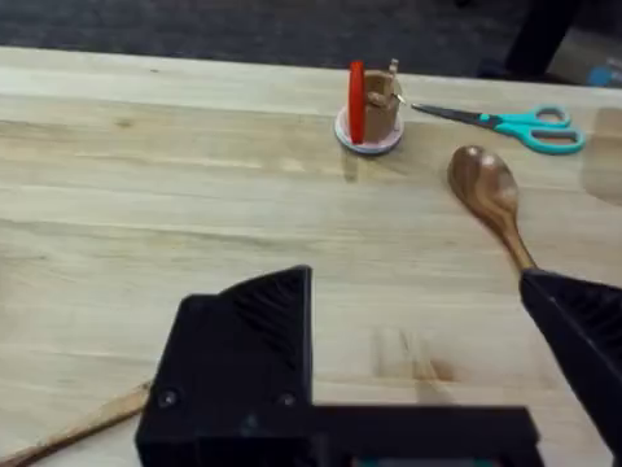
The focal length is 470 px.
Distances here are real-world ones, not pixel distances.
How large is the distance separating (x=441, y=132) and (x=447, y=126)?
0.015 m

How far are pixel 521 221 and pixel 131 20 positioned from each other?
2.050m

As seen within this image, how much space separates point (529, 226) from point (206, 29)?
6.189 feet

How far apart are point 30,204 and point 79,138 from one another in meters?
0.102

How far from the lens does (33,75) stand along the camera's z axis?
0.629m

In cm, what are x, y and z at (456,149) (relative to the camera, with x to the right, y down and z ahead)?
(17.7, -10.1, 57.4)

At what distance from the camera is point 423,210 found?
0.524 m

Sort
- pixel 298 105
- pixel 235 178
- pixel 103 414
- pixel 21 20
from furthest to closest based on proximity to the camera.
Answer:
pixel 21 20
pixel 298 105
pixel 235 178
pixel 103 414

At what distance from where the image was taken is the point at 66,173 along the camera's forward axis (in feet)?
1.775

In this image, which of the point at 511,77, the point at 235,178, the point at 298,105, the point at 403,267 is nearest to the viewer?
the point at 403,267

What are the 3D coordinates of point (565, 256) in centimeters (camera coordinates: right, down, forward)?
(26.9, 2.4, 49.8)

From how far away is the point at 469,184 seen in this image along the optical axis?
0.521 m

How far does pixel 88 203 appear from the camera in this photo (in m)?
0.519

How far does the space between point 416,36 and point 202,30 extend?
3.030ft

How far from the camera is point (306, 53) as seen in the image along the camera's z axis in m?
1.986

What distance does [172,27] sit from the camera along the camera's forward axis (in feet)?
6.690

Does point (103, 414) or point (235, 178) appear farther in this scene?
point (235, 178)

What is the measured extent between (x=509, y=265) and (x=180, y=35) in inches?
75.35

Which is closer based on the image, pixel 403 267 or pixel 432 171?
pixel 403 267

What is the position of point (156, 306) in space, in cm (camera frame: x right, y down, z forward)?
(-15.0, 7.1, 45.7)

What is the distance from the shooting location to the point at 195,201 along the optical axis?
0.523m

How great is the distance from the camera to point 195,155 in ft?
1.834

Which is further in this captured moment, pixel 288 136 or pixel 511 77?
pixel 511 77
